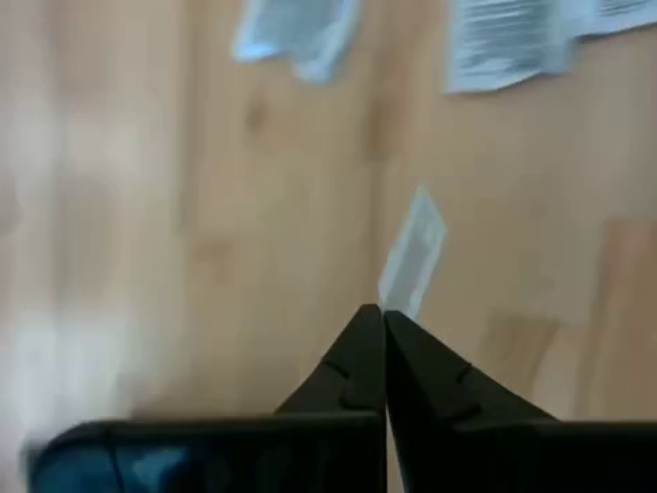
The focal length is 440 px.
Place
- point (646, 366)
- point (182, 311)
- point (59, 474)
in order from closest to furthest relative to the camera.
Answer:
point (59, 474)
point (646, 366)
point (182, 311)

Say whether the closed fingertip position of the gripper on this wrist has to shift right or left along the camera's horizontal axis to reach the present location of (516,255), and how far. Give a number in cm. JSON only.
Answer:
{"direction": "right", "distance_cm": 7.1}

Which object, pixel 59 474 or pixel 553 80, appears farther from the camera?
pixel 553 80

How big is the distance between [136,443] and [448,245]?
0.616 ft

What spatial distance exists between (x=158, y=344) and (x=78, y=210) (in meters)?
0.10

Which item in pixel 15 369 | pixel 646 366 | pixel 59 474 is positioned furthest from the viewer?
pixel 15 369

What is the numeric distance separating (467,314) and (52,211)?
26.7 centimetres

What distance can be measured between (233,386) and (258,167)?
0.415 ft

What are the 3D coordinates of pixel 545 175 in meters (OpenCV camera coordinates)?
(0.096, -0.031, 0.191)

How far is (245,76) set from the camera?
0.779 ft

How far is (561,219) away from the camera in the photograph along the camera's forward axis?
190 mm

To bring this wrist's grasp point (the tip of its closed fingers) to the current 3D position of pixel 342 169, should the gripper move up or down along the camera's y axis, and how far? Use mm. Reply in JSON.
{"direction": "up", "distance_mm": 59}

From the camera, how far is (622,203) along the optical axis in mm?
181

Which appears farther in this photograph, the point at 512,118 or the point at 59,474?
the point at 512,118

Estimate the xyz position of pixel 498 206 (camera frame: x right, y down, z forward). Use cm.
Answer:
(7.8, -1.8, 19.9)

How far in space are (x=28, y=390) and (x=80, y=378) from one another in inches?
2.08

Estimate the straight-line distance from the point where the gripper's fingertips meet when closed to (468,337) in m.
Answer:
0.12

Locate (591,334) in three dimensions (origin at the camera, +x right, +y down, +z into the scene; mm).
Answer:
(117, 39, 190)

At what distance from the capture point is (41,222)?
0.30 m

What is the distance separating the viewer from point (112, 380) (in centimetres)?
29.2

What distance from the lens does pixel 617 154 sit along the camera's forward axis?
18.0cm

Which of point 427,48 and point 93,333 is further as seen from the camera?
point 93,333

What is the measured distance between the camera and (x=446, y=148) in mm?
204

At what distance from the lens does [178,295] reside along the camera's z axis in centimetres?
26.7

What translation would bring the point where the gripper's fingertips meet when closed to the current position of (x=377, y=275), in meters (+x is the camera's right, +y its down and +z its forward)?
(0.010, -0.005, 0.114)

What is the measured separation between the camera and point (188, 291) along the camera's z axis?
264 millimetres

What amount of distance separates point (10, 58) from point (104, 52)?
7.8cm
